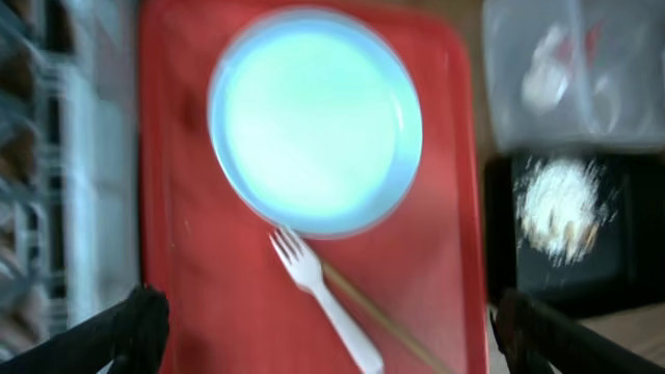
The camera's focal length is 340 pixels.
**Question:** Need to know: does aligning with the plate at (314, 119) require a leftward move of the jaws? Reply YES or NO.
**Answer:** YES

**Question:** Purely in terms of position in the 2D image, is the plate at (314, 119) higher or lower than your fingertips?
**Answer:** higher

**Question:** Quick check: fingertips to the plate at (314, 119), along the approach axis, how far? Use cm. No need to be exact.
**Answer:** 22

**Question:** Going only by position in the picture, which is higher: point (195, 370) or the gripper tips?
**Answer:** the gripper tips

